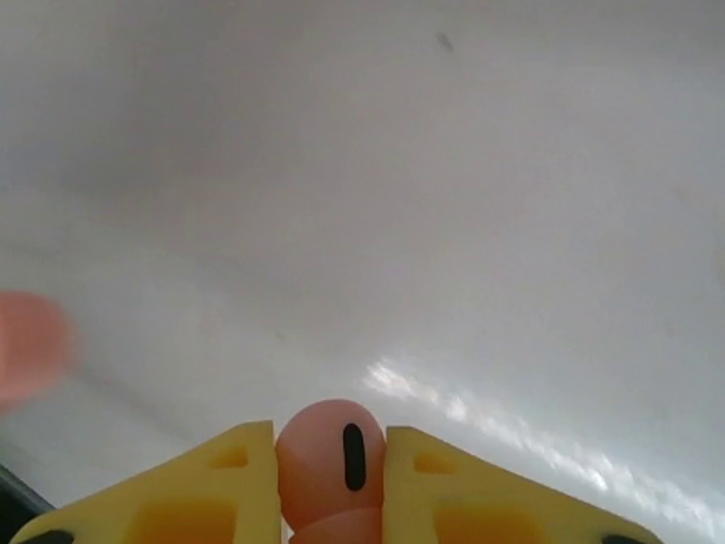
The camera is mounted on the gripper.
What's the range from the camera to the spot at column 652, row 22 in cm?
18.4cm
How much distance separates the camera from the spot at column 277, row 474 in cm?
7.8cm
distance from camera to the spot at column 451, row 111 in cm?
21.8cm
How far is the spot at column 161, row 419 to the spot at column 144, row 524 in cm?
25.9cm
